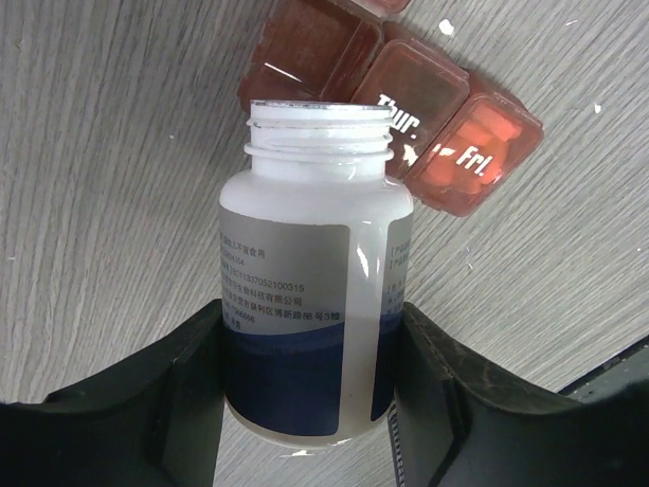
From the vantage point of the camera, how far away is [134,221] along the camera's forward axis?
18.2cm

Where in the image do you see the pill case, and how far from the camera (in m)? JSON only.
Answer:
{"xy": [461, 152], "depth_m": 0.139}

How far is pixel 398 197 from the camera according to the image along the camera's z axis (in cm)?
10.6

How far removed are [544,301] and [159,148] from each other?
18.4 cm

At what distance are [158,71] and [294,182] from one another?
0.246ft

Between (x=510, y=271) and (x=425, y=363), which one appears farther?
(x=510, y=271)

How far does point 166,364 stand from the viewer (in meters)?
0.086

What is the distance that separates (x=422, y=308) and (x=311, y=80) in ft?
0.424

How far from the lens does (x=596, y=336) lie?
0.238 meters

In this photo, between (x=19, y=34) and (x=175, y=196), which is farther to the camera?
(x=175, y=196)

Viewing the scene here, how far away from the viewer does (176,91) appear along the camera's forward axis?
0.487 feet

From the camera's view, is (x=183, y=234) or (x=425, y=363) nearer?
(x=425, y=363)

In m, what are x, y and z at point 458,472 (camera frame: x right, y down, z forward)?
(0.020, 0.034, 0.067)

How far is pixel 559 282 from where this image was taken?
211mm

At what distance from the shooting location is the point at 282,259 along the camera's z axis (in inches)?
3.97

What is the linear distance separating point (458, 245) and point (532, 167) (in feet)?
0.139

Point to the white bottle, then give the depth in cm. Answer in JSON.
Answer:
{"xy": [312, 248], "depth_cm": 9.9}

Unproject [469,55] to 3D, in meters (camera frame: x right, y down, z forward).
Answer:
(0.045, -0.059, 0.144)

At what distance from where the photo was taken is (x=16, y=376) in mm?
246
